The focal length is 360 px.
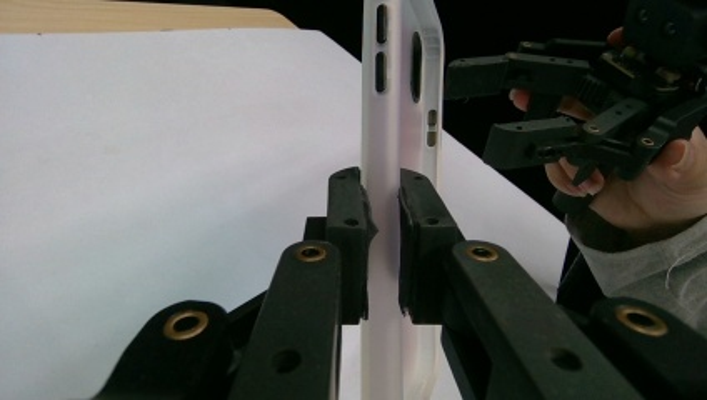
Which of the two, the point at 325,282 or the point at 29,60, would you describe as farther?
the point at 29,60

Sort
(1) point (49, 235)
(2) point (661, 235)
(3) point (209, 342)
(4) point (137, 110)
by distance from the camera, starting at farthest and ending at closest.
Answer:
1. (4) point (137, 110)
2. (2) point (661, 235)
3. (1) point (49, 235)
4. (3) point (209, 342)

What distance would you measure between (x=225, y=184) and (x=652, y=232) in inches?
12.65

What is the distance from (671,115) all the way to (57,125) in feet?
1.224

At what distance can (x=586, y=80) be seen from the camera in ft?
0.707

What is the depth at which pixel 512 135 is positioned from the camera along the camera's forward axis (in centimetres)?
17.3

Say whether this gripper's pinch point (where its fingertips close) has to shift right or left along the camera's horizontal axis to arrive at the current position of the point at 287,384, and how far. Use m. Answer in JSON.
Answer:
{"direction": "left", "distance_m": 0.018}

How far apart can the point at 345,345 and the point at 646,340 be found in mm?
206

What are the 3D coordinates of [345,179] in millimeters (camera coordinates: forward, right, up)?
(110, -2, 6)

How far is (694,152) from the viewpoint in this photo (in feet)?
0.644

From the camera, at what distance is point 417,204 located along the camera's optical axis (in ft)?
0.303

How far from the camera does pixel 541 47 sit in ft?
0.771

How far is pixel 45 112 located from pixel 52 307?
15.3 centimetres

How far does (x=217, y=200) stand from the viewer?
27.2 centimetres

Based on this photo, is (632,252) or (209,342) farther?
(632,252)

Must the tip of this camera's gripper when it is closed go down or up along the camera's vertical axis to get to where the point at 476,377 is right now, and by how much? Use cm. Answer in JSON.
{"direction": "down", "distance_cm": 3.1}

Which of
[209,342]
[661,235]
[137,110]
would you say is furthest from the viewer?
[137,110]

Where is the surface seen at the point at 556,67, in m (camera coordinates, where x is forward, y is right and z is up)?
(0.220, 0.124, 0.081)

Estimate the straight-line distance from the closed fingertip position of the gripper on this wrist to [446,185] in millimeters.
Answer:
350

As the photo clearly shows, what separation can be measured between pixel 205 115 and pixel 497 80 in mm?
247

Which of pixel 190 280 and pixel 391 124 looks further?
pixel 190 280

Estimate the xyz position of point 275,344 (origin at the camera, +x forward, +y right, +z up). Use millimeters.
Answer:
(52, -11, -21)

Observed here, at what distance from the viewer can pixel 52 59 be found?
0.957 ft

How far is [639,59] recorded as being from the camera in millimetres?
204

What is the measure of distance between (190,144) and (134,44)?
144 millimetres

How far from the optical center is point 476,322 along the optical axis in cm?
6.3

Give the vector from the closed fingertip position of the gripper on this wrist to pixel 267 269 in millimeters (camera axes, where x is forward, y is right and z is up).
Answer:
(141, -69, -46)
